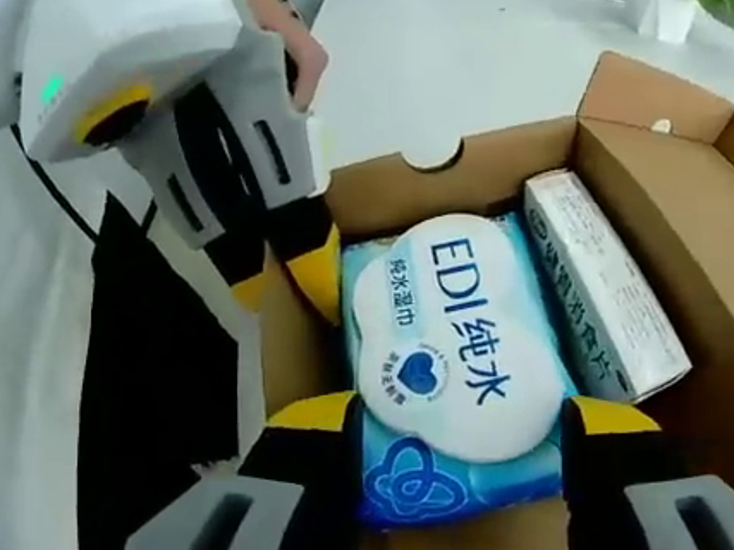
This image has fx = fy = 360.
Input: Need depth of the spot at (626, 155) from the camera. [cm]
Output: 12.7
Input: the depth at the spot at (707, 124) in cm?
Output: 14.9
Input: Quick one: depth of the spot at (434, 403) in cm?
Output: 12.2
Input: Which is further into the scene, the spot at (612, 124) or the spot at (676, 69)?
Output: spot at (676, 69)
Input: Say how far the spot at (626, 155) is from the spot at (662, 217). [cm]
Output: 4.1
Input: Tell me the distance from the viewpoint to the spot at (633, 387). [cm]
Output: 9.9
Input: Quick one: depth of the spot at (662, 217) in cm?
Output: 10.4
